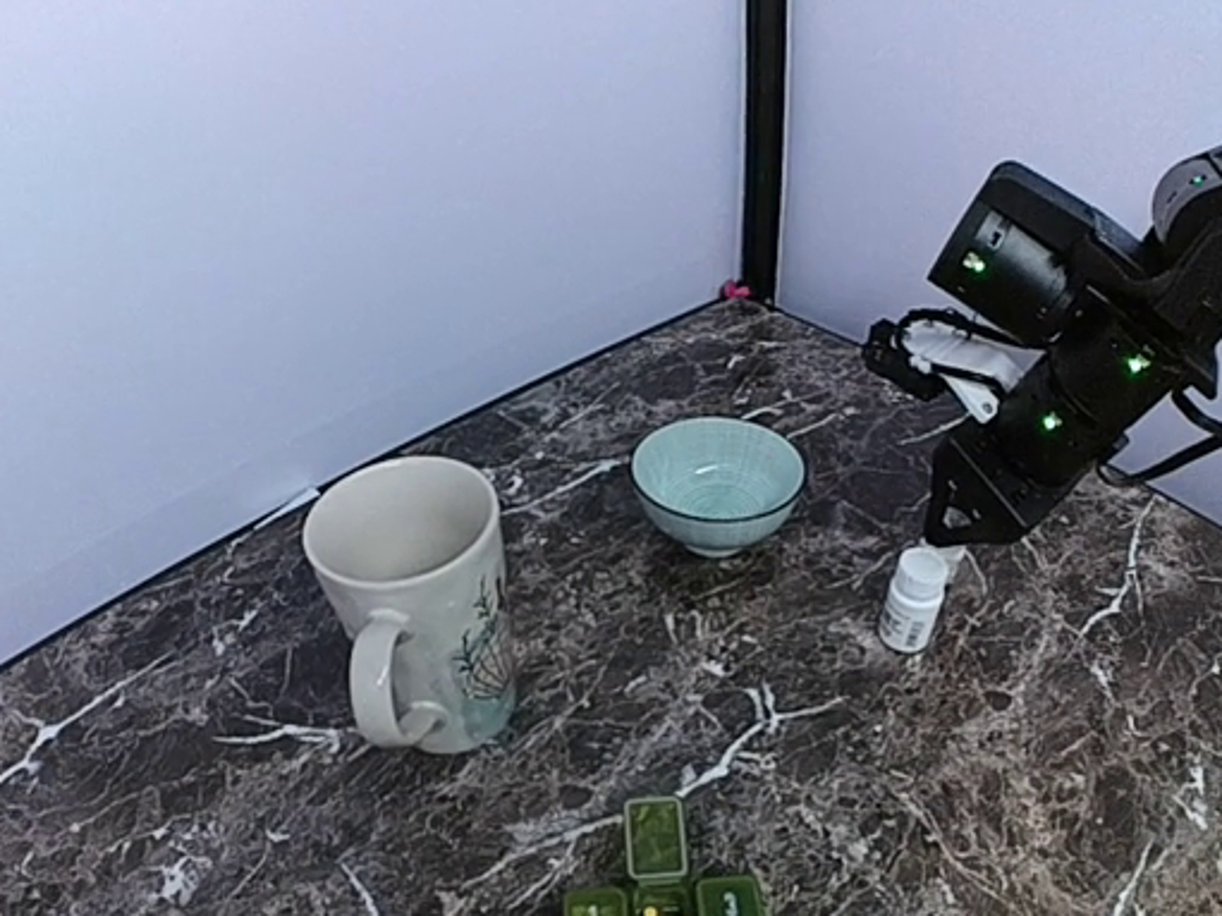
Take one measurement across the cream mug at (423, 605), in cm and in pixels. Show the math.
Real size ≈ 7.7 cm
Edges: (337, 614), (504, 597)
Size in pixels = √((504 - 337)² + (614 - 597)²) = 168 px
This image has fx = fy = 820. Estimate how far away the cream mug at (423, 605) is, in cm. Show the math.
Distance = focal length · real size / size in pixels = 820 · 7.7 / 168 = 37.6 cm
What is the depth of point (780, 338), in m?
0.76
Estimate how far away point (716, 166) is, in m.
0.78
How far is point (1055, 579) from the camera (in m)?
0.50
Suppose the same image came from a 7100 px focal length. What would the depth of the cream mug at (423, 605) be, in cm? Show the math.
Distance = focal length · real size / size in pixels = 7100 · 7.7 / 168 = 325.4 cm
